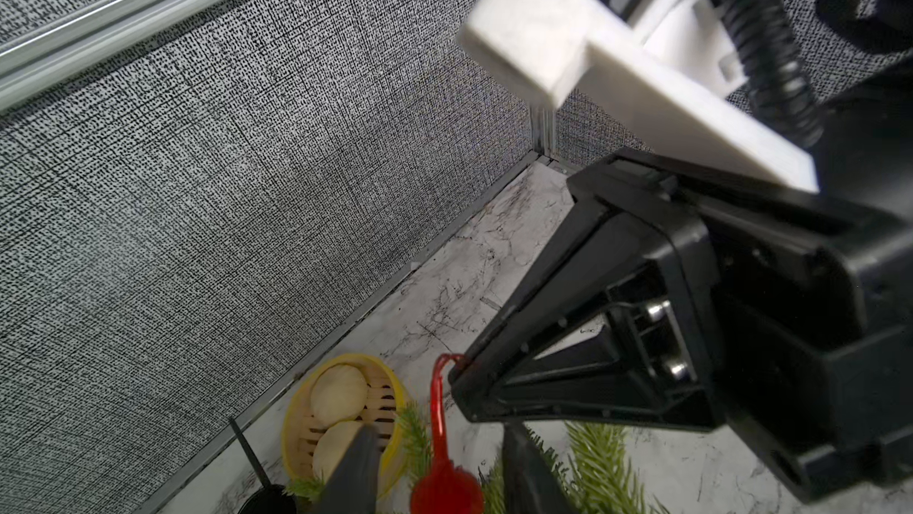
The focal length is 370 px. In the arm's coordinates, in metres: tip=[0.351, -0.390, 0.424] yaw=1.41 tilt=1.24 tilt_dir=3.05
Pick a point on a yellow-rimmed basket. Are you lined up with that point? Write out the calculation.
Yellow-rimmed basket: at (387, 395)
Where the gripper would land if lowered straight down: (453, 472)
Offset right in the image ≈ -0.143 m
Offset up in the image ≈ 0.167 m
Image right, in the arm's axes = (cos(yaw), sin(yaw)) = (cos(1.41), sin(1.41)) = (0.160, 0.987)
Image up, in the arm's axes = (-sin(yaw), cos(yaw)) = (-0.987, 0.160)
Move = offset right × image right + offset up × image up = -0.143 × (0.160, 0.987) + 0.167 × (-0.987, 0.160) = (-0.188, -0.114) m
Target = tip + move = (0.351, -0.390) + (-0.188, -0.114) = (0.163, -0.504) m
Length of the move = √((-0.188)² + (-0.114)²) = 0.220 m
Lined up (within 0.02 m)? 0.220 ≥ 0.02, so no
